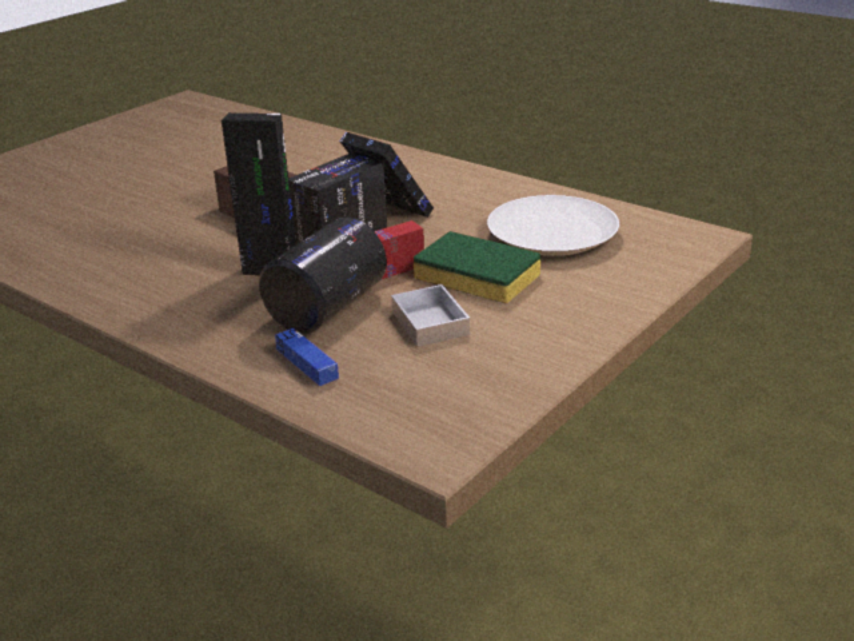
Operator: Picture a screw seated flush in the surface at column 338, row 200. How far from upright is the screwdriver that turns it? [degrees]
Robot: 90
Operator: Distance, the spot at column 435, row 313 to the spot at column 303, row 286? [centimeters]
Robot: 13.3
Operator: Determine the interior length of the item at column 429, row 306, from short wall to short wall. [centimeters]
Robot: 6.5
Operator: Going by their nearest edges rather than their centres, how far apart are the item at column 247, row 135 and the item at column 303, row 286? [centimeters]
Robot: 3.2
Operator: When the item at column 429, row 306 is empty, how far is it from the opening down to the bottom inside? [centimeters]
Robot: 1.6
